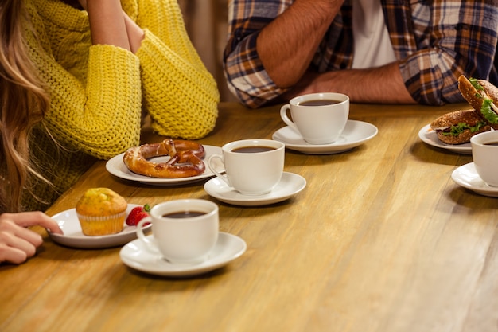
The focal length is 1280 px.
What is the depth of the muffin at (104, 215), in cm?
175.7
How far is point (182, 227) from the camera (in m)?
1.651
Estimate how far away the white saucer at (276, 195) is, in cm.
189.5
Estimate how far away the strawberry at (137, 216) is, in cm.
179.1
